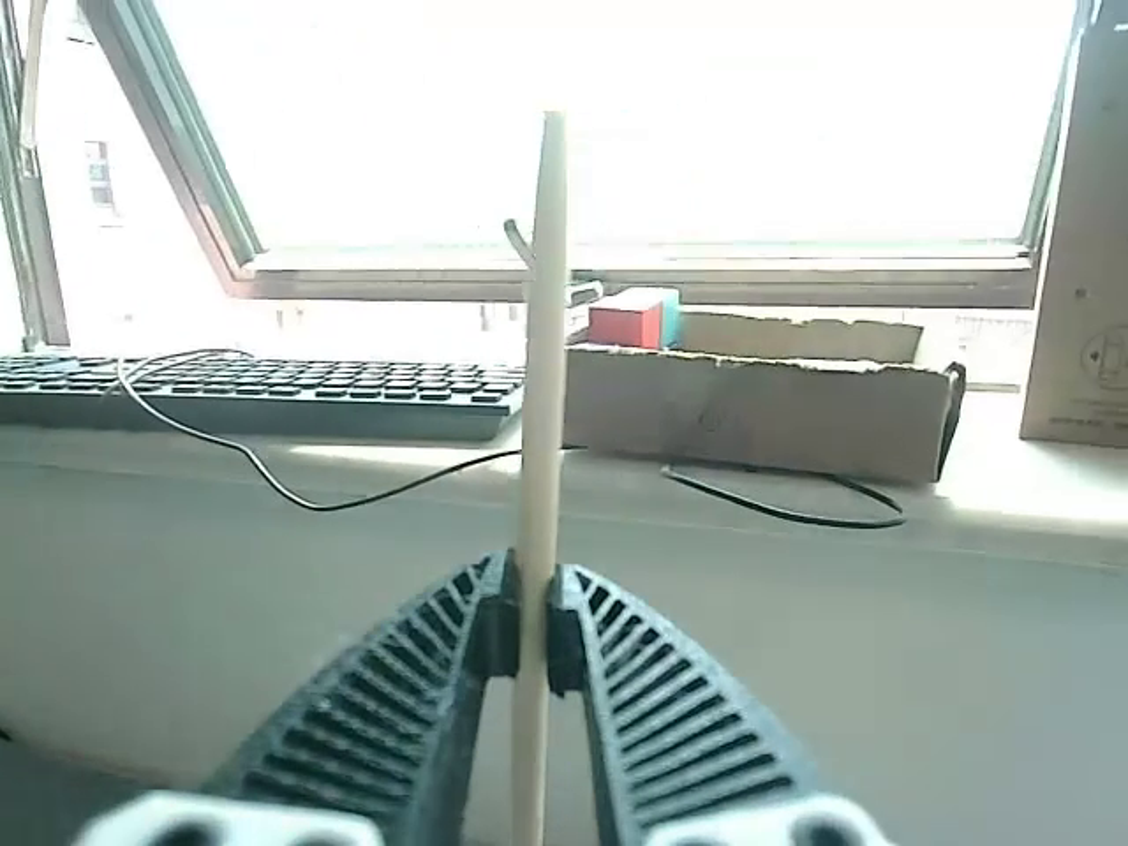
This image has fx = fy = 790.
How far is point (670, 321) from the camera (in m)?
0.443
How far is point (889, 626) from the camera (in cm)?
39.1
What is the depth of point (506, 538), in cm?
44.0
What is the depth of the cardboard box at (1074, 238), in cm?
35.5
